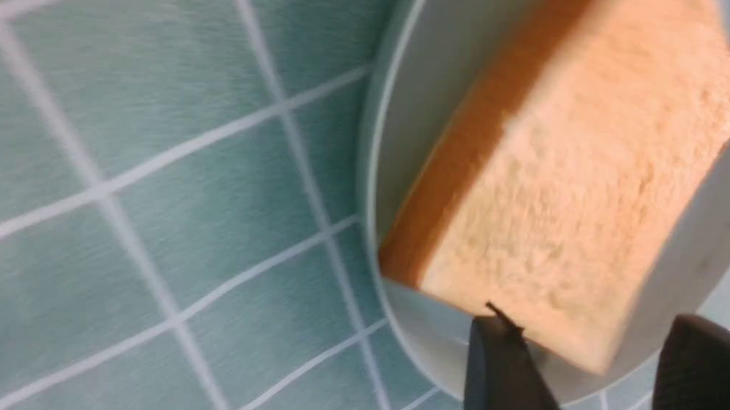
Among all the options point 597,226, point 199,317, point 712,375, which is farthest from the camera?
point 597,226

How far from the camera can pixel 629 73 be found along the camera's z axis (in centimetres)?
17.8

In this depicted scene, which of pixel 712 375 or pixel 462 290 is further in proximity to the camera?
pixel 462 290

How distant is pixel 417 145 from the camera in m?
0.171

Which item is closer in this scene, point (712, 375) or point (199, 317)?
point (712, 375)

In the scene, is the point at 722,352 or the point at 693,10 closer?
the point at 722,352

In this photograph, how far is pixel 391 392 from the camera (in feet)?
0.712

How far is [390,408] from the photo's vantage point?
0.219m

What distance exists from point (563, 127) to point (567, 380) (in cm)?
10.6

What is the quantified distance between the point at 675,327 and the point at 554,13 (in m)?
0.088

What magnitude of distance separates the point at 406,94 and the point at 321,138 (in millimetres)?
24

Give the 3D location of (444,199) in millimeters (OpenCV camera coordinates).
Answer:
(20, -1, 165)

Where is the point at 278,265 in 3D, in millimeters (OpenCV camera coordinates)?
(-23, 16, 174)

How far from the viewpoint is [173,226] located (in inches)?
6.03

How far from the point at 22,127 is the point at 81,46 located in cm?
2.0

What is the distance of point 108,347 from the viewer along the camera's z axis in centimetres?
15.7

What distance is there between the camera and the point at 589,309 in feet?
0.695

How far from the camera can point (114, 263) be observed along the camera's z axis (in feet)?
0.489

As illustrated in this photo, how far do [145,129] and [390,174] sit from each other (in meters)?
0.062

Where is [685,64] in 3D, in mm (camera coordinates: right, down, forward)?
(89, -39, 189)

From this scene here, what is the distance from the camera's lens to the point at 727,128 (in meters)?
0.212

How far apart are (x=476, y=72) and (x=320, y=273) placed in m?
0.069

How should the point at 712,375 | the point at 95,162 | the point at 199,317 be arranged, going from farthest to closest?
the point at 199,317
the point at 95,162
the point at 712,375
